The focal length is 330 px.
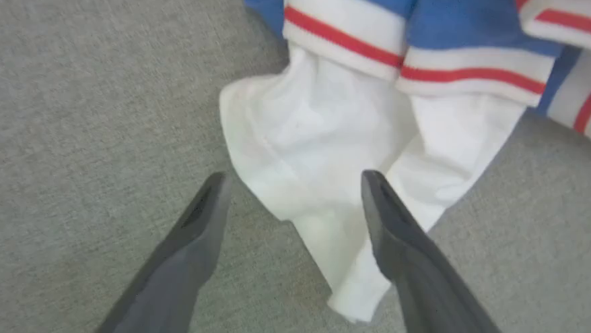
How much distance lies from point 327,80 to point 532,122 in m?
0.115

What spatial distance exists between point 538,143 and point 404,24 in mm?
106

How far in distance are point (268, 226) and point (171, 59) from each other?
0.261 ft

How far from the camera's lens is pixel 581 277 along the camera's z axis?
171 millimetres

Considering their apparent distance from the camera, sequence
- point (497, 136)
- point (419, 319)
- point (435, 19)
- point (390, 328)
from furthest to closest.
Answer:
point (390, 328) > point (497, 136) > point (435, 19) > point (419, 319)

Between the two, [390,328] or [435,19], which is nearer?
[435,19]

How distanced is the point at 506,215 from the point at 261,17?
0.481ft

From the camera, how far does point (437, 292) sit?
0.066m

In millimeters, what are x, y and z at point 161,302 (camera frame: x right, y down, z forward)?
(-27, 28, 66)

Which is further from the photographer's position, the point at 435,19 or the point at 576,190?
the point at 576,190

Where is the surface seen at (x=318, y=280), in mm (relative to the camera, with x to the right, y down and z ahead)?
(10, 50, 144)

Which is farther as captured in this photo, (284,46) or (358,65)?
(284,46)

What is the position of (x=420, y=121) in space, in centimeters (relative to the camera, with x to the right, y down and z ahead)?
(4.5, -1.6, 12.0)

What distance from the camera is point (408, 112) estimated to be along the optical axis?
12.7 centimetres

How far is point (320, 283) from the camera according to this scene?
14.4cm

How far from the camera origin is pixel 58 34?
0.123 metres

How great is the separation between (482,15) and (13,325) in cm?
20.4

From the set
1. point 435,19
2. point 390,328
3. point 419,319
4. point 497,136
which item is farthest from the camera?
point 390,328

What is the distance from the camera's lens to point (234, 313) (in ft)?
0.453

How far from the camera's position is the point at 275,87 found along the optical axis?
114mm

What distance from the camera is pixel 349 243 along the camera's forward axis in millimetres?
138

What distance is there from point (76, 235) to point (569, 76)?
203 millimetres

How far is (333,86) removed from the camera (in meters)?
0.115
